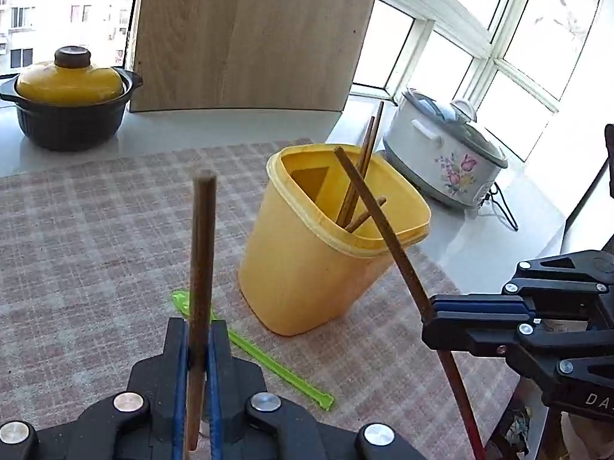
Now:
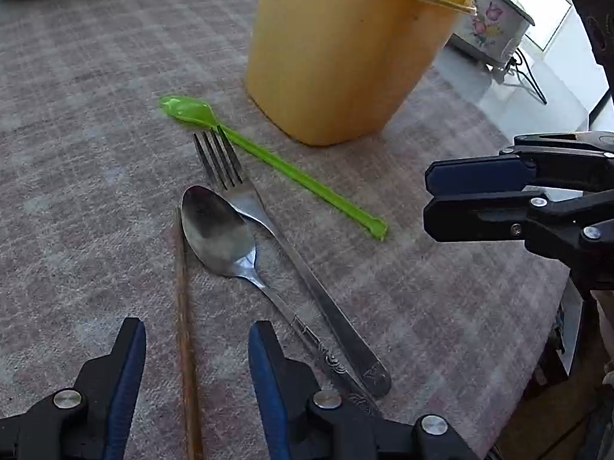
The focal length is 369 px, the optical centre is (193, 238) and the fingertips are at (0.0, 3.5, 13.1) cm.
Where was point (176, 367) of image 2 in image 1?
out of view
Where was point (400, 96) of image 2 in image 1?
[358, 292]
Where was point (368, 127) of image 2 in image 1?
[332, 315]
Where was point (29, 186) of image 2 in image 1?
[75, 362]
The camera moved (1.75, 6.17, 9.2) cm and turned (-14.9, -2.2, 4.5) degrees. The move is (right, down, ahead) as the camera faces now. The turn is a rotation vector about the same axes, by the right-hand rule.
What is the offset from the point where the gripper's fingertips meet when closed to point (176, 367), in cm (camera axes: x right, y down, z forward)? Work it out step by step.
Match in image 1: out of view, so can't triangulate
Estimated depth ≈ 15.9 cm
Right of the camera ≈ -0.8 cm
Down from the camera ≈ 5.8 cm
From the fingertips = (right, down, depth) - fingertips = (-0.8, 5.8, 15.9) - (0.0, 3.5, 13.1) = (-0.8, 2.3, 2.8) cm
Between the fingers? no
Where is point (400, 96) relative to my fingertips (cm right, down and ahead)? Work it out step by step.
Match in image 1: (358, 292)
Lens distortion: too large to triangulate
Estimated depth ≈ 22.5 cm
Right of the camera ≈ 15.2 cm
Down from the camera ≈ -10.4 cm
From the fingertips = (right, down, depth) - fingertips = (15.2, -10.4, 22.5) - (0.0, 3.5, 13.1) = (15.2, -13.9, 9.4) cm
Between the fingers? no
